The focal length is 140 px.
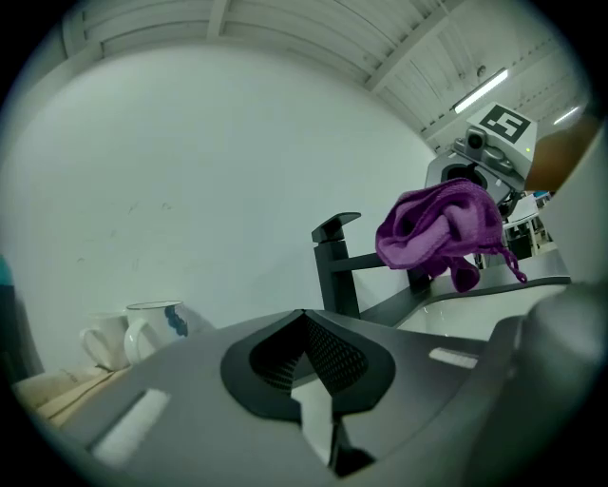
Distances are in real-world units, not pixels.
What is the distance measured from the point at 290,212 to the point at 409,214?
0.217 m

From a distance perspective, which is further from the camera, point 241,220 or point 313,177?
point 313,177

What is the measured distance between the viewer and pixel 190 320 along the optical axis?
168 millimetres

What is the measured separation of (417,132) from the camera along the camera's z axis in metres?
1.344

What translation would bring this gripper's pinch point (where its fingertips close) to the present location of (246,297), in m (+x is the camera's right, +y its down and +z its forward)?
(-0.100, 0.036, 0.103)

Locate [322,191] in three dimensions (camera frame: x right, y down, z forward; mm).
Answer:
(45, -120, 332)

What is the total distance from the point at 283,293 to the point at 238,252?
103 millimetres

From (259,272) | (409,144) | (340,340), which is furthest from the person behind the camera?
(409,144)

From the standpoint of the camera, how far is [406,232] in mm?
111

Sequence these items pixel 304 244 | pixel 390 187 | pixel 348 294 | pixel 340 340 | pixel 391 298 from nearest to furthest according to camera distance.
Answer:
1. pixel 340 340
2. pixel 348 294
3. pixel 304 244
4. pixel 391 298
5. pixel 390 187

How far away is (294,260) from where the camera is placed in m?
0.261

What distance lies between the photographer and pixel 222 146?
0.839ft

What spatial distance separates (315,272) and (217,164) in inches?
11.60

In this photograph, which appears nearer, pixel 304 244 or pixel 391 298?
pixel 304 244

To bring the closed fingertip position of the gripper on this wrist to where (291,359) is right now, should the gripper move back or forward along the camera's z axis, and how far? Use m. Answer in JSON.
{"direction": "back", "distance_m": 0.025}

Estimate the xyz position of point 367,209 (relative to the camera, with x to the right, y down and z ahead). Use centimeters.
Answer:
(18.2, -9.2, 38.8)

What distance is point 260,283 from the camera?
227mm

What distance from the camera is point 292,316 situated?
0.100m

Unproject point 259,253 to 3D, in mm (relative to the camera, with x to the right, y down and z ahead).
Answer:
(-75, 20, 239)

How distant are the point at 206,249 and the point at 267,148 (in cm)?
26.2

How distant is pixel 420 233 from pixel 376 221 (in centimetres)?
32.5

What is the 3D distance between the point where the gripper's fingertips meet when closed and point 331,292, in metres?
0.107

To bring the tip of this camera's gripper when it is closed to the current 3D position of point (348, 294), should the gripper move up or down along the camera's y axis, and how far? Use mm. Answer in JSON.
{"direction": "down", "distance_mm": 27}

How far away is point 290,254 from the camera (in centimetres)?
26.1

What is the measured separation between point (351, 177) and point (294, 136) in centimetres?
20.4

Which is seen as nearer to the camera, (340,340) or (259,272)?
(340,340)

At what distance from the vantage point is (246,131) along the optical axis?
29.0cm
